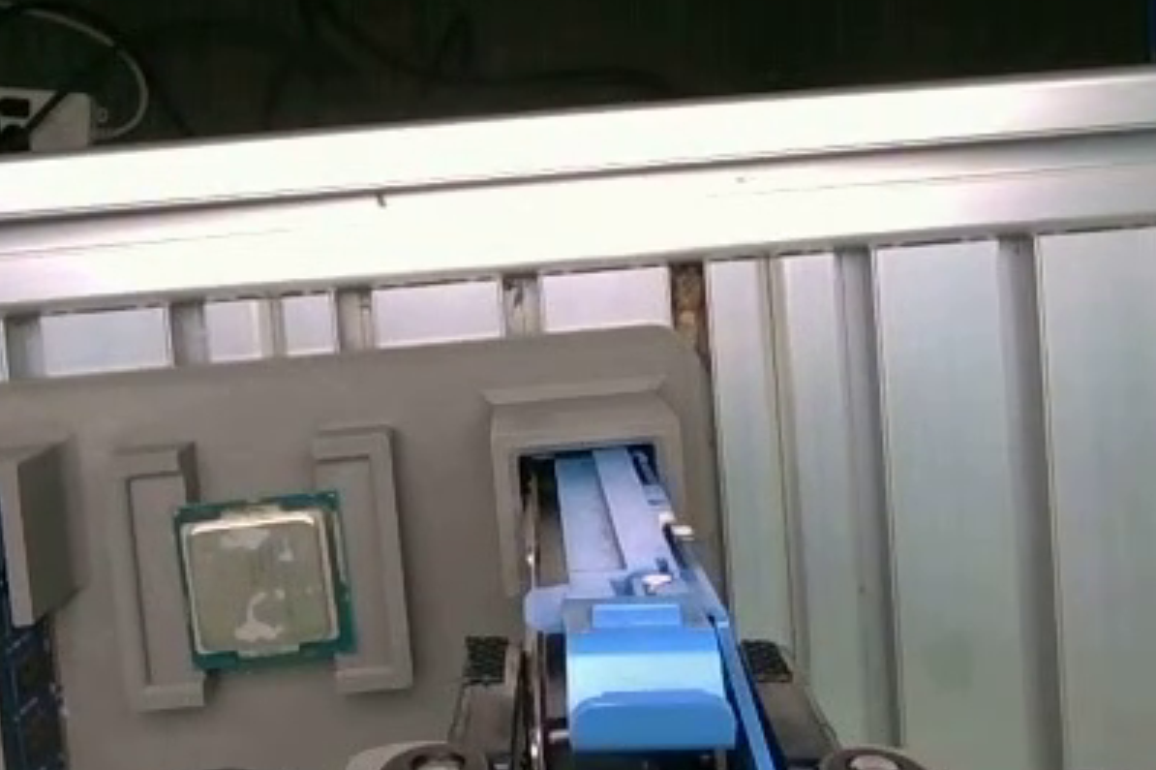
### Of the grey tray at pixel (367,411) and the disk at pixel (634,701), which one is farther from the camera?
The grey tray.

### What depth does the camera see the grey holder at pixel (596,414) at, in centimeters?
~25.2 centimeters.

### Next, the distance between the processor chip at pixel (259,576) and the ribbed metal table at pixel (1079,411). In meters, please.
~0.198 meters.

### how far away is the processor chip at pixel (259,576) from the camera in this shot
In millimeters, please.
~256 millimeters.

